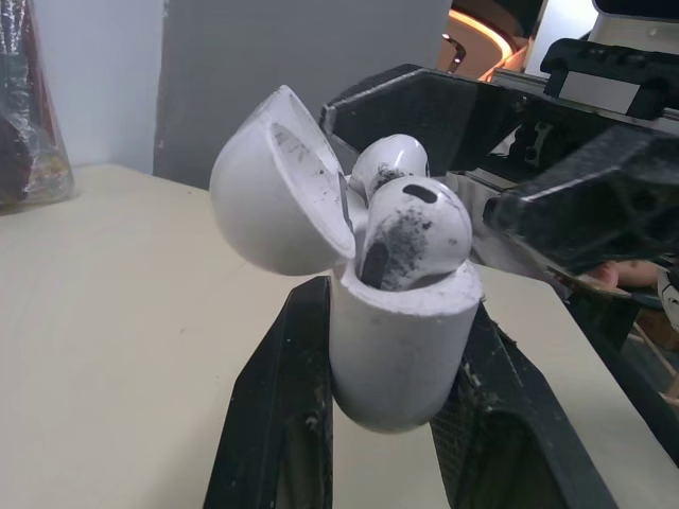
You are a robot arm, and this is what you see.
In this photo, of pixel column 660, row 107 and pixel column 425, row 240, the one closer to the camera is pixel column 425, row 240.
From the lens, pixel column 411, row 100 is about 109 millimeters away.
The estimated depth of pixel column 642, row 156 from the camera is 79 millimeters.
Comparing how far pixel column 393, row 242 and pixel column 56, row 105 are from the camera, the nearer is pixel column 393, row 242.
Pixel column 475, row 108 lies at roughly 122 millimeters from the camera.
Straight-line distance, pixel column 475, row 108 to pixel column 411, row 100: 25 millimeters.
